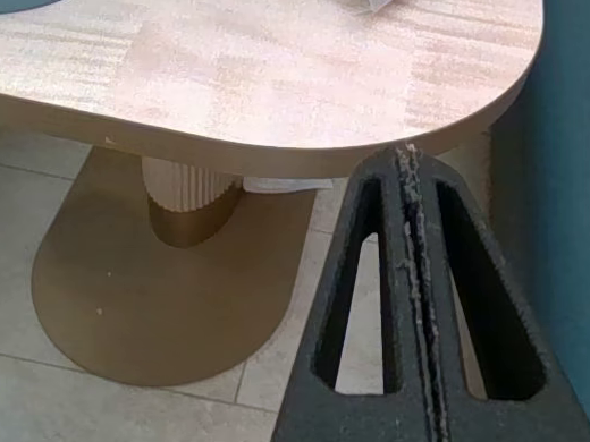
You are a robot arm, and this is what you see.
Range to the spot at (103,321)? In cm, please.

About 106.8 cm from the camera.

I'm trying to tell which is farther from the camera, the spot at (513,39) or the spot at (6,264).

That's the spot at (6,264).

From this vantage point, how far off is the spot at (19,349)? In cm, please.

103.2 cm.

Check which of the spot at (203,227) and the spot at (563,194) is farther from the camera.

The spot at (203,227), it's more distant.

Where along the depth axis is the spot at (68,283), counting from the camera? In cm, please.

110.1 cm from the camera.

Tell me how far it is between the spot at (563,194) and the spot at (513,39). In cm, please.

Close to 42.0 cm.

